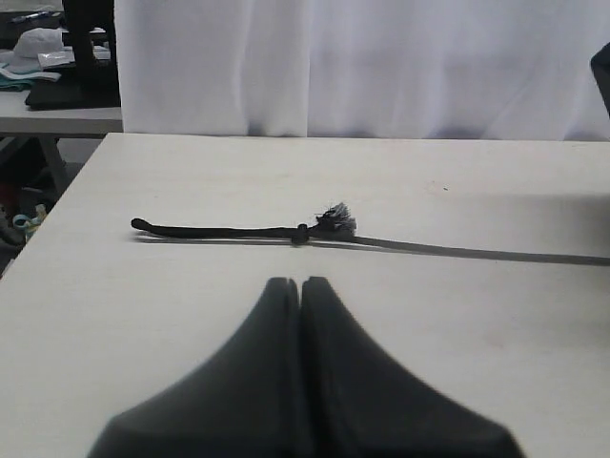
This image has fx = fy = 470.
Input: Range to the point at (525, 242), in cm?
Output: It's 48.1 cm away.
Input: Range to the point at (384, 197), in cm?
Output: It's 55.1 cm away.
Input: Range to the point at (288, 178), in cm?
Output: It's 57.9 cm away.
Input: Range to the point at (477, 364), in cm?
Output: It's 34.5 cm away.
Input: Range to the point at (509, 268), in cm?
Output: It's 44.4 cm away.
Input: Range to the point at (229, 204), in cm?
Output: It's 52.0 cm away.
